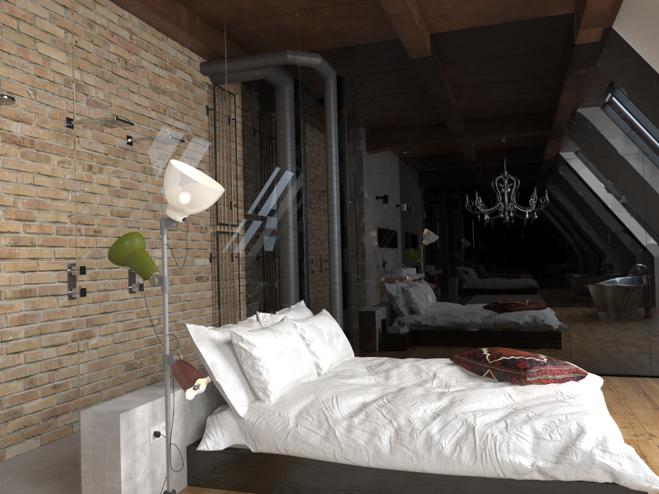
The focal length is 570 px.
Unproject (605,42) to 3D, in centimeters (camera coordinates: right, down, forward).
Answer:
(253, -188, 524)

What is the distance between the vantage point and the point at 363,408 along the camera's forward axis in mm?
2806

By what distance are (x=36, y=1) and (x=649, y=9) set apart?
4437 mm

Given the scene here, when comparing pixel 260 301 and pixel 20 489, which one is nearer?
pixel 20 489

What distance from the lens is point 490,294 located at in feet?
18.1

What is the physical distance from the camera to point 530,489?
2379mm

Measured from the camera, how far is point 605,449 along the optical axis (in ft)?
7.52

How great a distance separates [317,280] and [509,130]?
8.02 feet

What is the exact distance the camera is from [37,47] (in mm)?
3670

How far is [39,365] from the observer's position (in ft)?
11.9

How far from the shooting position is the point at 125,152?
283 centimetres

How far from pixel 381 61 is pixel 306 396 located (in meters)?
4.05

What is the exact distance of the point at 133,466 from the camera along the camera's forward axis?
2.50m

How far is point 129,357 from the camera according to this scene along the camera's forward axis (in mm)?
2814

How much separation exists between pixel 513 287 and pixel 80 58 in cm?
427

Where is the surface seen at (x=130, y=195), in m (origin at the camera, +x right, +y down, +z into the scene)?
(-1.00, -0.26, 2.86)

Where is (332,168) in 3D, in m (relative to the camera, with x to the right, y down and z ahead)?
(0.03, -0.80, 5.79)

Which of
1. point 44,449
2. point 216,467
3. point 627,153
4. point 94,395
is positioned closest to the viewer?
point 94,395

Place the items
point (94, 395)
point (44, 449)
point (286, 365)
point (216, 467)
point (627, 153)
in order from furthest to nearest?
point (627, 153)
point (44, 449)
point (286, 365)
point (216, 467)
point (94, 395)

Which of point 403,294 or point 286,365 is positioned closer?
point 286,365

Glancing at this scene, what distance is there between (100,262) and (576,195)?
4.32 metres

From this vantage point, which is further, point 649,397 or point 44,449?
point 649,397

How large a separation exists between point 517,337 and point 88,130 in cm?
429
